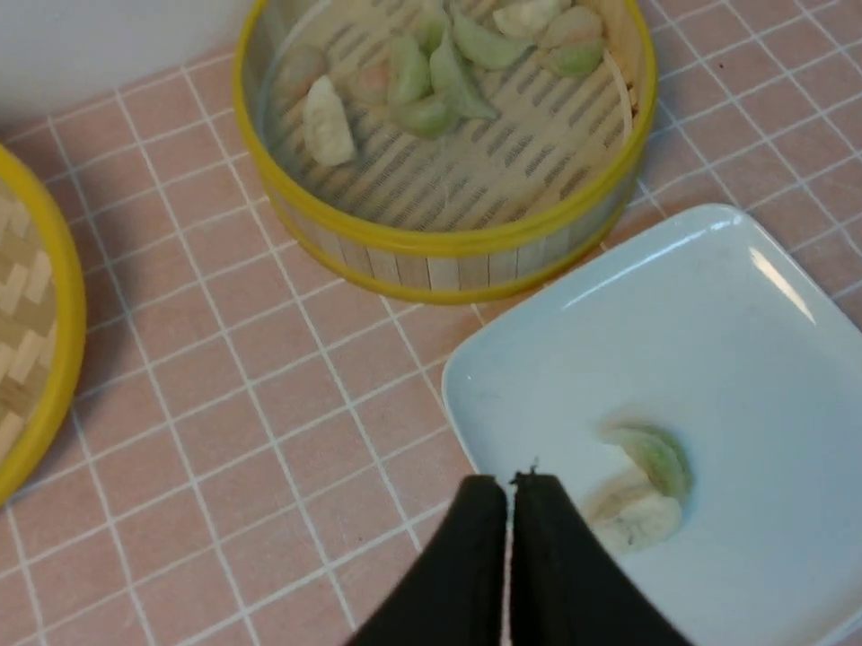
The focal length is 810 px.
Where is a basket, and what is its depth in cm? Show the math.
Location: (444, 230)
Edge pixels: (250, 152), (642, 152)
Apparent size = 642 - 250 = 392 px
Physical size: about 22.5 cm
Depth = focal length * physical size / apparent size = 810 * 22.5 / 392 = 46.5 cm
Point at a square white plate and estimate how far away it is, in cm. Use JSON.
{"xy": [689, 337], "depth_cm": 48.8}
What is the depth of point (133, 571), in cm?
43.3
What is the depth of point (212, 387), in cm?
47.7
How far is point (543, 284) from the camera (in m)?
0.51
